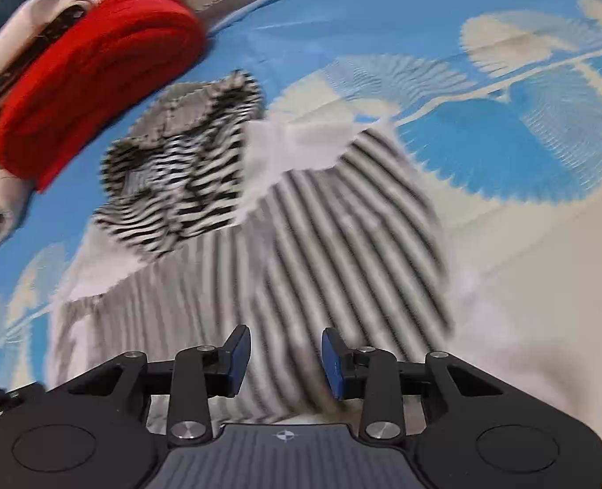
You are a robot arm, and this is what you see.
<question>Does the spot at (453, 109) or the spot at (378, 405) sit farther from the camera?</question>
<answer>the spot at (453, 109)</answer>
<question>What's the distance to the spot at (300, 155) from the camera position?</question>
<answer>33.7 cm</answer>
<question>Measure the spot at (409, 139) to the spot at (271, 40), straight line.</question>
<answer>38.7 cm</answer>
